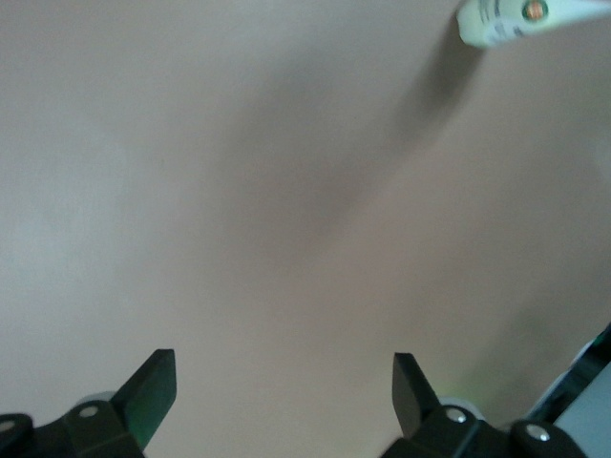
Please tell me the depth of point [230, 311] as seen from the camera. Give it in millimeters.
488mm
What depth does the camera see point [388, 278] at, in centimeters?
56cm
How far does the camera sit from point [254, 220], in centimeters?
47cm
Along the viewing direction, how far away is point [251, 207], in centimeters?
46cm
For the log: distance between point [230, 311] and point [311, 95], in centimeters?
29cm
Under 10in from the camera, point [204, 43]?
no
